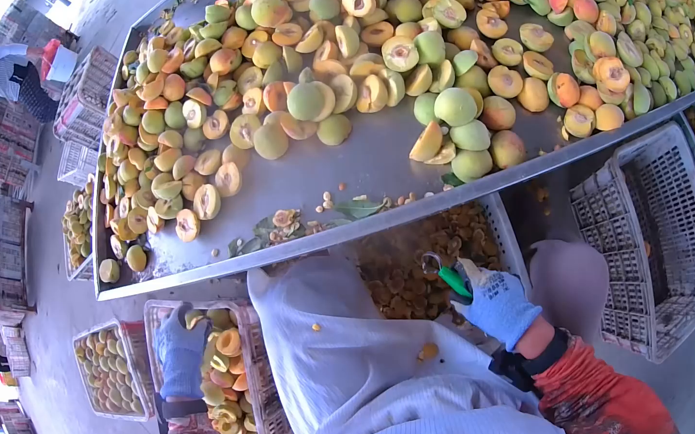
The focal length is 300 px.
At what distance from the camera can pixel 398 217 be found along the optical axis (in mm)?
393

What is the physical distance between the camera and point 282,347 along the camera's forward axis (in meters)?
0.423

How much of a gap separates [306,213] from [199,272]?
223mm

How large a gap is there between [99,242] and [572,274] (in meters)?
1.041

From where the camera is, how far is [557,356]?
248 mm

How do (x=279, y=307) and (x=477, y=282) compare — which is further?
(x=279, y=307)

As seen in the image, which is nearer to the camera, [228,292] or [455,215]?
[455,215]

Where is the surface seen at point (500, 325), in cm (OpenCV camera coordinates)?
(17.9, 12.9, 29.8)

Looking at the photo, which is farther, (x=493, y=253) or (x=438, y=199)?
(x=493, y=253)

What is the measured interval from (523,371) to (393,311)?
0.377 metres

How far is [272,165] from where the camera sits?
0.531 m

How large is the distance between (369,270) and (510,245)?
12.89 inches

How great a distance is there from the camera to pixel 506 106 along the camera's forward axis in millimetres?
389

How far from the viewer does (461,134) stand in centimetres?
39.2

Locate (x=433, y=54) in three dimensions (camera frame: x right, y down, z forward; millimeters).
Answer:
(143, -260, 414)

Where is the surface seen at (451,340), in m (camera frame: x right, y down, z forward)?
(0.170, 0.202, 0.435)

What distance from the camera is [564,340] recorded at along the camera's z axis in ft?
0.837

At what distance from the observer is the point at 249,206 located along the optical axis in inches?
20.60

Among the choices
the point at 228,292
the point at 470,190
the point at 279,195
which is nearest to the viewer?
the point at 470,190

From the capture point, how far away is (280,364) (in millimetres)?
423

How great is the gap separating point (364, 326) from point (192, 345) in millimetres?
251

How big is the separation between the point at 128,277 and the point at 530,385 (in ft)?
2.782

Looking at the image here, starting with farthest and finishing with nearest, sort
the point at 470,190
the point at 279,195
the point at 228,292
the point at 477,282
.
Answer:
the point at 228,292 → the point at 279,195 → the point at 470,190 → the point at 477,282
